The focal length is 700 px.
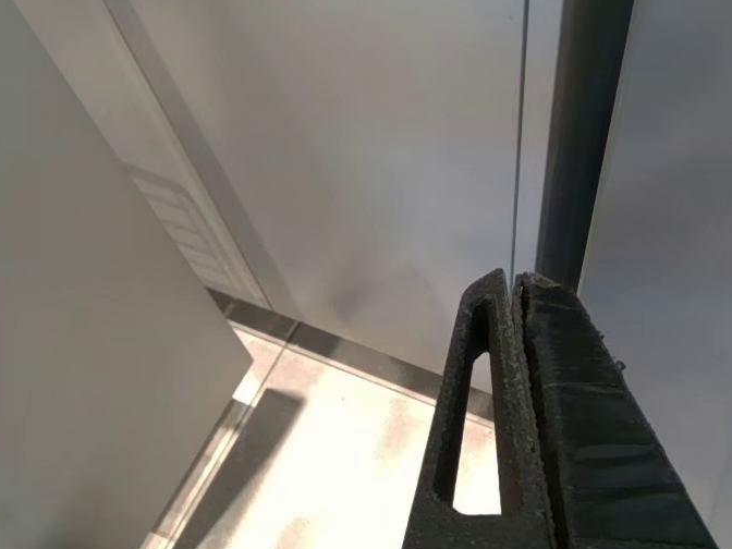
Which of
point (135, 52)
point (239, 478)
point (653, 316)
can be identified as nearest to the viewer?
point (653, 316)

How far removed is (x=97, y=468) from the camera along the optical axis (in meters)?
0.67

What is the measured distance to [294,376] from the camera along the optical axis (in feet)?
3.10

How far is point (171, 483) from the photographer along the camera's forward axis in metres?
0.80

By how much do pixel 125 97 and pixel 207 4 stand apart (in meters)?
0.18

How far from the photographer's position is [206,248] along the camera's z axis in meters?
0.83

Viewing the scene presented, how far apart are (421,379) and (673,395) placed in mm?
520

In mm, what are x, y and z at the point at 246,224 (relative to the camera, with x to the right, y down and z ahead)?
(-117, -47, 725)

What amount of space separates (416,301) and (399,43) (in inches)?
12.10

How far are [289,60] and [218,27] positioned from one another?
0.05m

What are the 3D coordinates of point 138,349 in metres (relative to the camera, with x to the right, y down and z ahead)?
(-0.207, 0.071, 0.673)

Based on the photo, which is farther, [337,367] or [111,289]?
[337,367]

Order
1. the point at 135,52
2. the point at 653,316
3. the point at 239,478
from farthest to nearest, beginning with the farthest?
the point at 239,478 > the point at 135,52 > the point at 653,316

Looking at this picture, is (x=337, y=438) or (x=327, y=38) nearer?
(x=327, y=38)

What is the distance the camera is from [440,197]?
0.53 m

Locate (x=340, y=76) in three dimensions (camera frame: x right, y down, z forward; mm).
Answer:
(-15, -127, 471)

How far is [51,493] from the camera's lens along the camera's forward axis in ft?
2.05

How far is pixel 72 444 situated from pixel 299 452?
324 mm

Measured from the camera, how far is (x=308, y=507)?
86.4 centimetres

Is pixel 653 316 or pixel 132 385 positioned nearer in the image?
pixel 653 316

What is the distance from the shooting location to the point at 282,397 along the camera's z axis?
935 mm

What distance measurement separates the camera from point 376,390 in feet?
3.04

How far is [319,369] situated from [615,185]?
67.7 cm
